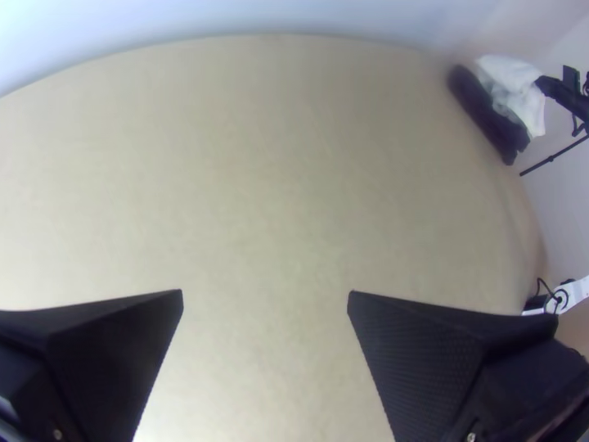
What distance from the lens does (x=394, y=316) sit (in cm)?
7.8

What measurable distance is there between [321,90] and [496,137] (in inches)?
19.02

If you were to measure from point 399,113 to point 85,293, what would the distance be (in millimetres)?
510

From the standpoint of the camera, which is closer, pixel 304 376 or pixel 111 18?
pixel 304 376

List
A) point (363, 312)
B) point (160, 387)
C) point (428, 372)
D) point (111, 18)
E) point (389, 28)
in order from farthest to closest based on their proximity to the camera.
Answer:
point (389, 28), point (111, 18), point (160, 387), point (363, 312), point (428, 372)

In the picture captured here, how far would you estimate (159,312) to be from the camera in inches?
3.27

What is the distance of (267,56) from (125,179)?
0.277m

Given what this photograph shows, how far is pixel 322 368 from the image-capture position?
0.260m

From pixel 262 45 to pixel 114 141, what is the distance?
27.0cm

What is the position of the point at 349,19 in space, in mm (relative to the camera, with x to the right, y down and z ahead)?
(143, -471, 531)

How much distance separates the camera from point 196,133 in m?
0.291

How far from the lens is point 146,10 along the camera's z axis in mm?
319

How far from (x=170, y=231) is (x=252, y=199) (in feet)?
0.294

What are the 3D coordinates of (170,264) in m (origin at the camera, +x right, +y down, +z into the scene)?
(-0.113, 0.040, 0.239)

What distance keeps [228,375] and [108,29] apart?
530 mm

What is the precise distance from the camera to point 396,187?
373 millimetres

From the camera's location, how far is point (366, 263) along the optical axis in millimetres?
316

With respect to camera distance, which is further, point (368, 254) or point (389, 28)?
point (389, 28)

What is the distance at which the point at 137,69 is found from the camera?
291 mm

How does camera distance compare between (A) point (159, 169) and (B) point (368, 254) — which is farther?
(B) point (368, 254)

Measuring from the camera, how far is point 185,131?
287mm

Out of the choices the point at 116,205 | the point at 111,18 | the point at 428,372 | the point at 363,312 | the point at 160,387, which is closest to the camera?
the point at 428,372

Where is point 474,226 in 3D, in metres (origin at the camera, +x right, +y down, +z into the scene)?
(0.319, 0.008, 0.426)
